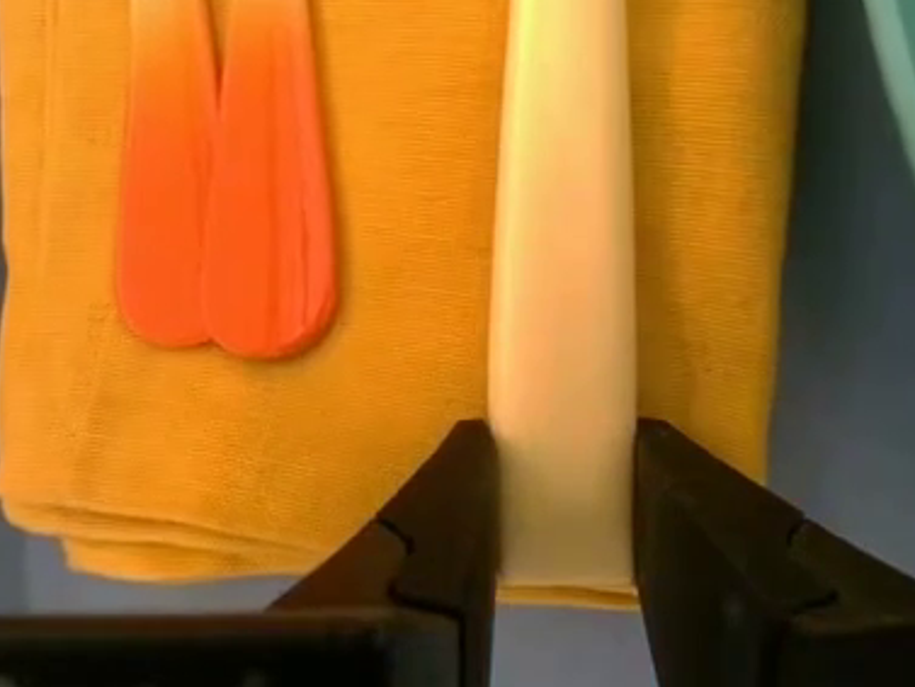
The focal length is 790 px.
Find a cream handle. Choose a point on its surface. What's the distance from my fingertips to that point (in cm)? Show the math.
Where the fingertips would meet: pixel (555, 450), depth ≈ 10.9 cm
Cream handle: pixel (564, 299), depth ≈ 9.9 cm
Forward = object depth - fingertip depth = 9.9 - 10.9 = -1.0 cm
Right of the fingertips ≈ 0.0 cm
Down from the fingertips ≈ -2.1 cm
Straight-line distance = sqrt(forward^2 + right^2 + down^2) = sqrt((-1.0)^2 + 0.0^2 + (-2.1)^2) = 2.3 cm
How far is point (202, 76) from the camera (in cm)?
11.5
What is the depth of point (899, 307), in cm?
10.5
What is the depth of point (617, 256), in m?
0.099
